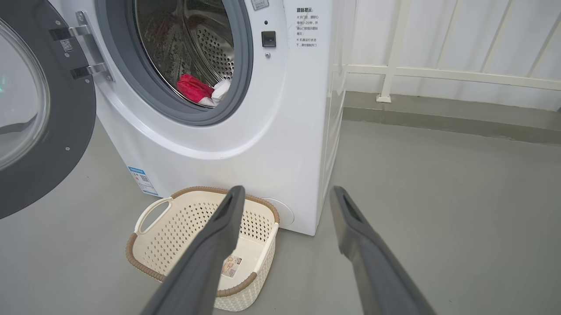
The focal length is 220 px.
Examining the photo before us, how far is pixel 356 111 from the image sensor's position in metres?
1.144

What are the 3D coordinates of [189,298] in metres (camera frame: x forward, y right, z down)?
(0.060, -0.025, 0.035)

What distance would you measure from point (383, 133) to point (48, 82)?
3.844 feet

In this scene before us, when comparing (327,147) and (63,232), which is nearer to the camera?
(327,147)

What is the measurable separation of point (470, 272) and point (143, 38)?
0.984 metres

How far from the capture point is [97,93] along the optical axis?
1.726ft

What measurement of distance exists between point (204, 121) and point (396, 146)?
843 millimetres

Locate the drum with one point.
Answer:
(197, 39)

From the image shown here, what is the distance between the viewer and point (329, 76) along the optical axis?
1.091 ft

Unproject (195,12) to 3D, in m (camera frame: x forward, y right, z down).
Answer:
(0.692, -0.274, -0.536)

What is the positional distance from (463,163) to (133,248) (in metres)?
1.129

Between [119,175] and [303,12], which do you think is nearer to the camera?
[303,12]

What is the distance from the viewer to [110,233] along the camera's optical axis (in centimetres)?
66.2

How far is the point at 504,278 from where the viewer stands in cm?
48.6

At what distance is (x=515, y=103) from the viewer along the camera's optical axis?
3.530 ft

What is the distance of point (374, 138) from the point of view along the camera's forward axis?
1.022 m

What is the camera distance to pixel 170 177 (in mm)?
635

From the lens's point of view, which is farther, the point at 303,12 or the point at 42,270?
the point at 42,270
